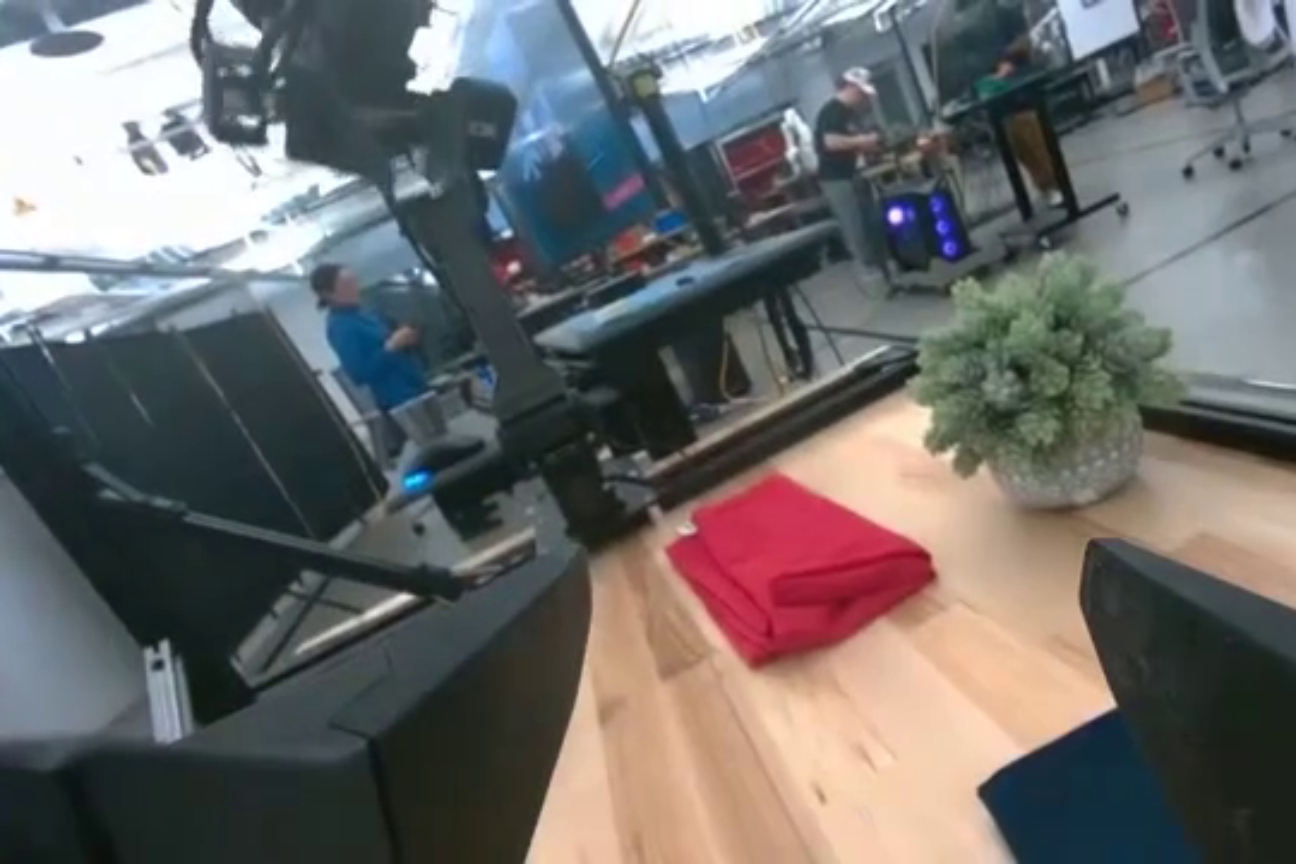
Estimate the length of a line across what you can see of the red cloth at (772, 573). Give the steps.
True size ~ 12.3 cm
Opposite edges: (711, 615), (856, 516)
Size in the image = sqrt((856 - 711)**2 + (615 - 516)**2) = 176 px
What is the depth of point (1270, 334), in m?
2.448
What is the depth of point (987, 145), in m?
4.396
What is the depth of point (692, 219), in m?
1.658
